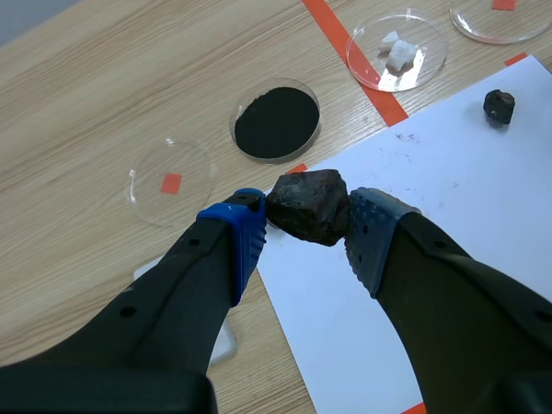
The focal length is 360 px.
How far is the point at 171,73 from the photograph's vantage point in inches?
16.25

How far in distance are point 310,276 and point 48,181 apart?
1.030 ft

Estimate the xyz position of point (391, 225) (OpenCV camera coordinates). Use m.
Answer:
(0.037, 0.006, 0.114)

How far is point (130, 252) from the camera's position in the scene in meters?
0.346

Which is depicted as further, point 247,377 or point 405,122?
point 405,122

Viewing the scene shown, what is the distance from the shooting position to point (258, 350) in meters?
0.288

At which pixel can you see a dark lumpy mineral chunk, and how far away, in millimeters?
[309,205], 134 millimeters

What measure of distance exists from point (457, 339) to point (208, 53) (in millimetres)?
401

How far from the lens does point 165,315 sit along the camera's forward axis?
7.8 centimetres

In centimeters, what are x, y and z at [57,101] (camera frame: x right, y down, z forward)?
(-27.0, -13.0, 44.3)

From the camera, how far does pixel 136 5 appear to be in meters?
0.468

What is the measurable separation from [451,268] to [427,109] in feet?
0.891

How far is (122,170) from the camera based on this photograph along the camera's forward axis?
0.381 m

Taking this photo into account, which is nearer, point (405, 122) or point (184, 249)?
point (184, 249)

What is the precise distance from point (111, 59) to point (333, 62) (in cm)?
27.5

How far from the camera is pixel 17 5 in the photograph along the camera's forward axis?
518 millimetres

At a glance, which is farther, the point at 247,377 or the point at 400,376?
the point at 247,377

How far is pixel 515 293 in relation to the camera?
78mm
